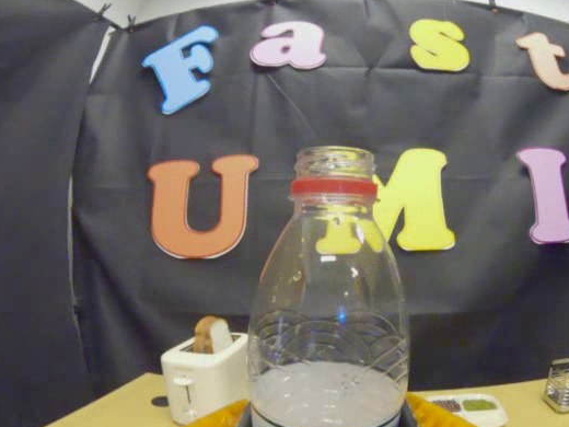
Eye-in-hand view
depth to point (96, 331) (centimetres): 84
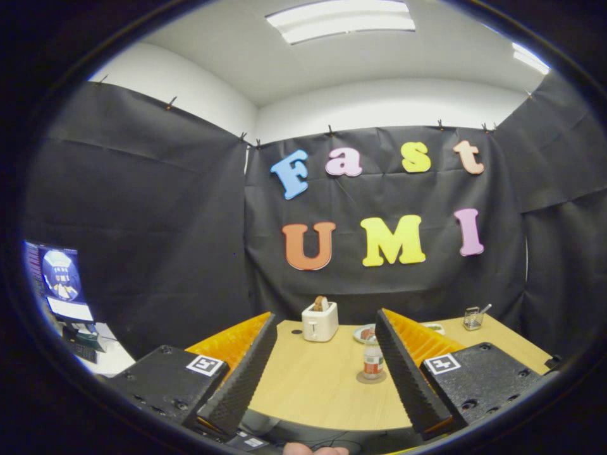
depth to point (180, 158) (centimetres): 75
